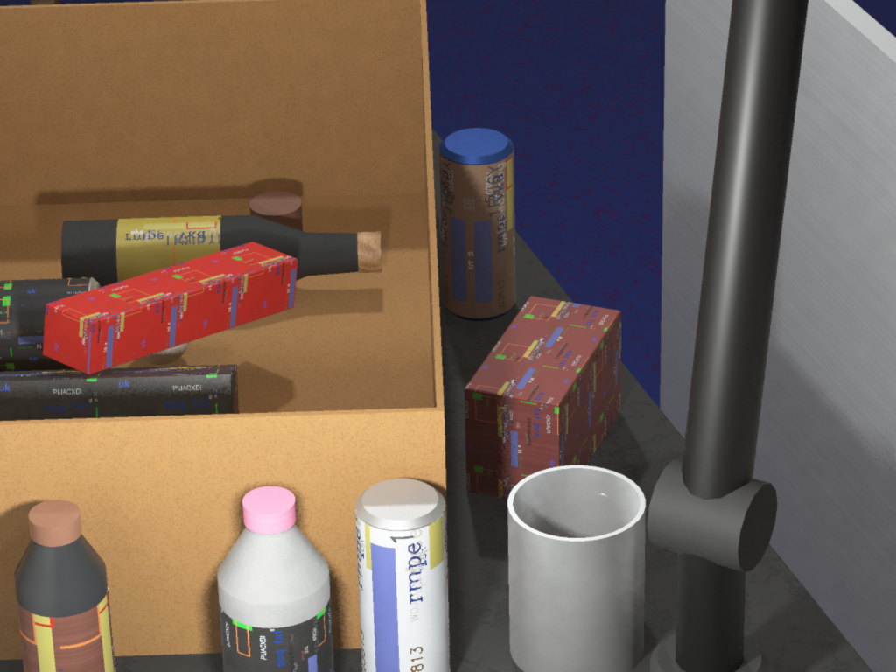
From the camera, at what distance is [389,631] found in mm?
1891

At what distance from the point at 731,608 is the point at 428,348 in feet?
1.577

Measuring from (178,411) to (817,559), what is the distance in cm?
81.3

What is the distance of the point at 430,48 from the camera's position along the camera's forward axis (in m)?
4.146

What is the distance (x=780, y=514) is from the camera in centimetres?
277.6

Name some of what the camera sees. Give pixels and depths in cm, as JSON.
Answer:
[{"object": "bottle", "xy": [62, 596], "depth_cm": 186.4}, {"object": "can", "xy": [478, 223], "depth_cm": 227.5}]

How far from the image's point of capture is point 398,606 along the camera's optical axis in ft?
6.170

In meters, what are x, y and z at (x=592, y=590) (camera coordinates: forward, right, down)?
(1.901, 0.086, 0.151)

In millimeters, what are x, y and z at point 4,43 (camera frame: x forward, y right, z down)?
(2415, -335, -221)

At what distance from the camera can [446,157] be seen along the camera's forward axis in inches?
88.99

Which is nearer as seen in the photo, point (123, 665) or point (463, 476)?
point (123, 665)

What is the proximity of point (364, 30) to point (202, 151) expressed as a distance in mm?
162

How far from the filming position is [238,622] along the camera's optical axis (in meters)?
1.834

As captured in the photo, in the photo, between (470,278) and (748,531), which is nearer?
(748,531)

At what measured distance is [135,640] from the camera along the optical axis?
196.8 cm

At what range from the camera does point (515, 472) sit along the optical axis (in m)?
2.102

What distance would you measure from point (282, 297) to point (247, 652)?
44.9 cm

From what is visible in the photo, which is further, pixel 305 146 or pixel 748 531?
pixel 305 146
